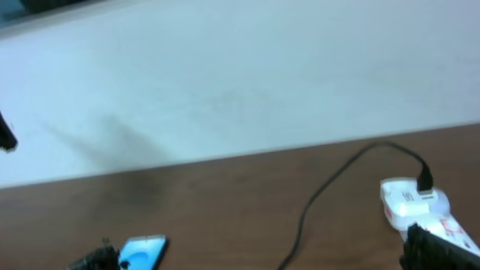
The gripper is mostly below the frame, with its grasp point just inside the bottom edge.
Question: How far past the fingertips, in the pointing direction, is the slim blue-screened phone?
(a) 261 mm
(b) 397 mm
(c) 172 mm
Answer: (a) 261 mm

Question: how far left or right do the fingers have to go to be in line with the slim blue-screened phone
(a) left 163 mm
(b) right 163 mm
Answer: (a) left 163 mm

